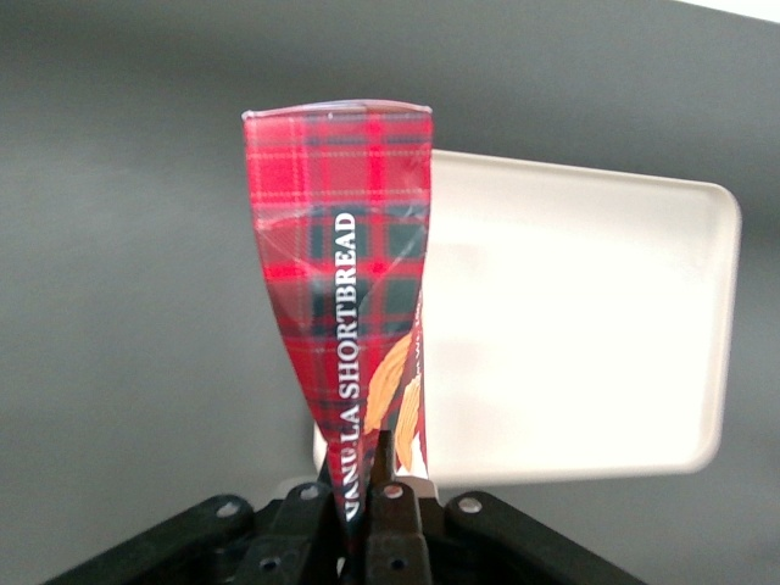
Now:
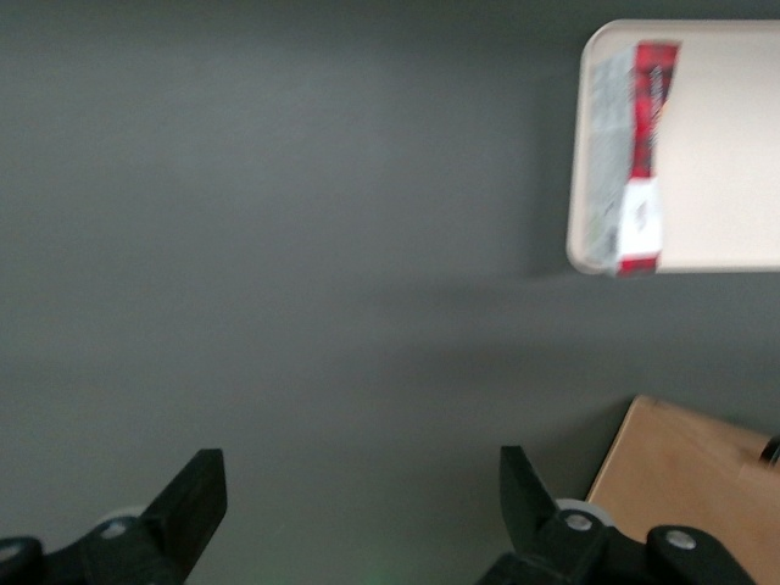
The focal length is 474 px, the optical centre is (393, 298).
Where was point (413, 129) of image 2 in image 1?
[79, 259]
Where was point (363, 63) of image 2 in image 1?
out of view
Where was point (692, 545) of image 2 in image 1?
on the gripper
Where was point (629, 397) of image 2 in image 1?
out of view
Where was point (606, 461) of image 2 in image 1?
out of view
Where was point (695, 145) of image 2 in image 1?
[489, 300]
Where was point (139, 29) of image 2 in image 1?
out of view
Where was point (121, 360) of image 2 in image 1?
out of view
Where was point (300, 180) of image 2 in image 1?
out of view
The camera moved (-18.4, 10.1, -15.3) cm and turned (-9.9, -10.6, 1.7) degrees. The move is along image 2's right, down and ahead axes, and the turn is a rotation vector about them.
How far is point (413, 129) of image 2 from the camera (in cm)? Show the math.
Same point in image 1: (79, 259)
Lens distortion: small
With the camera's turn undone = (79, 259) rotated by (9.9, 10.6, -1.7) degrees = (184, 190)
Shift in x = 184 − 413 = -229 px
Pixels from centre = 184 − 393 = -209 px
Depth = (focal length × move right − pixels from centre × move ahead) ÷ shift = (474 × (-18.4) − (-209) × (-15.3)) ÷ (-229) = (-8721.6 − 3197.7) ÷ (-229) = -11919.3 ÷ (-229) = 52.0 cm
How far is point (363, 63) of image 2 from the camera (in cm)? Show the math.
Same point in image 1: out of view, so can't triangulate
Depth ≈ 49.7 cm
